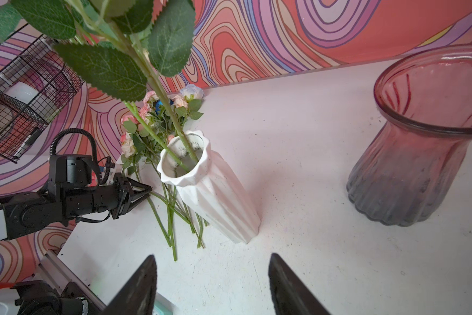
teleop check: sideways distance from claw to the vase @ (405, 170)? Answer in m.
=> right 0.221 m
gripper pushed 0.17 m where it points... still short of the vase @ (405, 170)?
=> nope
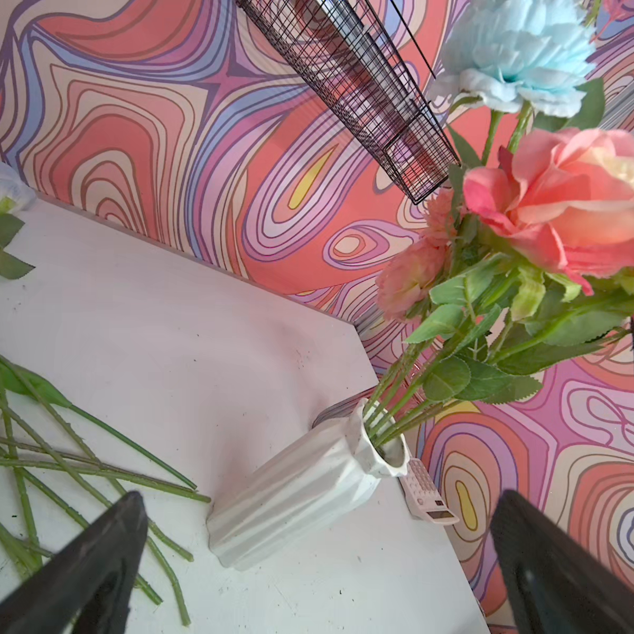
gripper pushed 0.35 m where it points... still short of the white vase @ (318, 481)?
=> nope
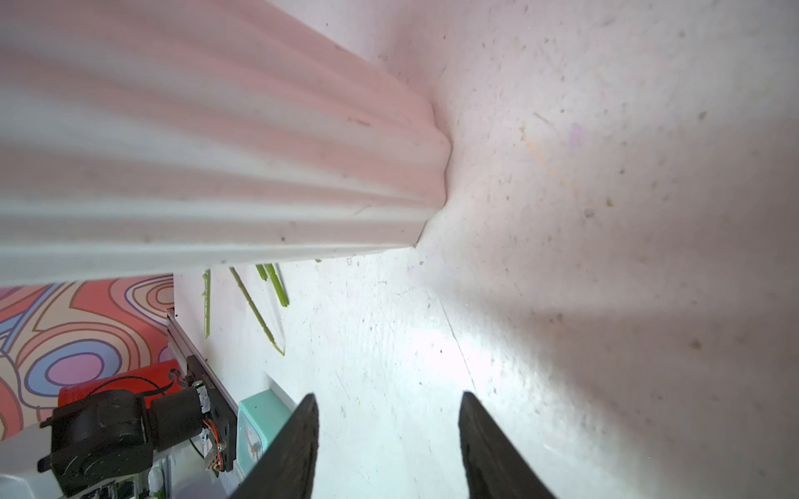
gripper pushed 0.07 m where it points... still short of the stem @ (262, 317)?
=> yep
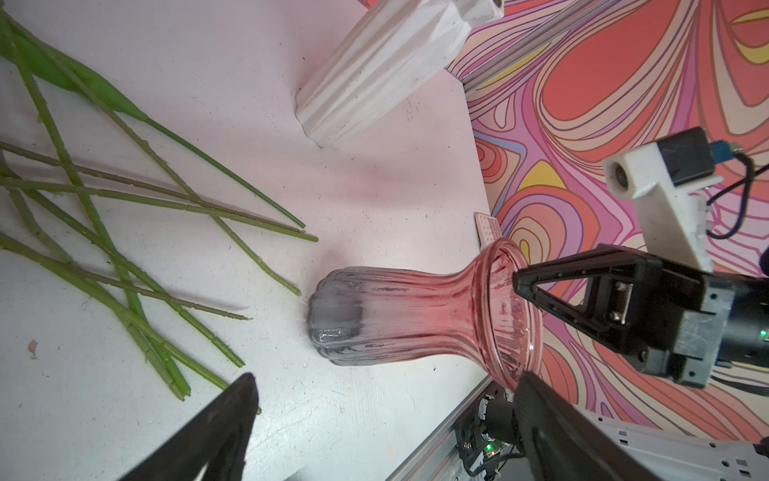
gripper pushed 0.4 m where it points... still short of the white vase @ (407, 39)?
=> nope
